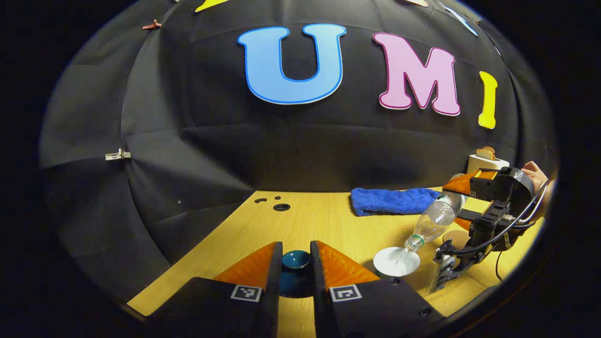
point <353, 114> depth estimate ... 48.3cm.
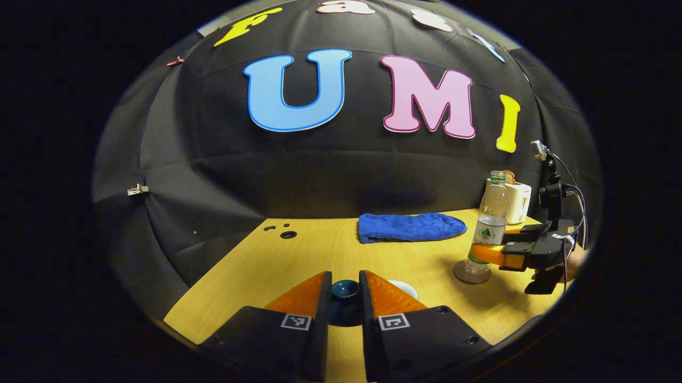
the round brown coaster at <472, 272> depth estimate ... 23.9cm.
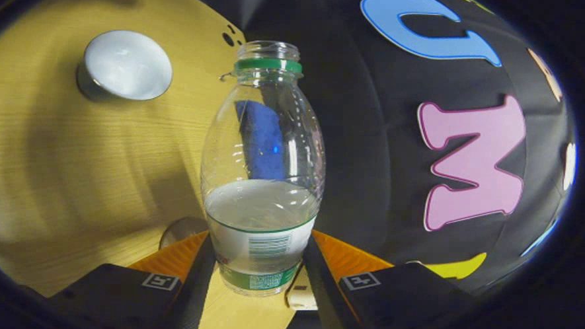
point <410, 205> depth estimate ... 46.4cm.
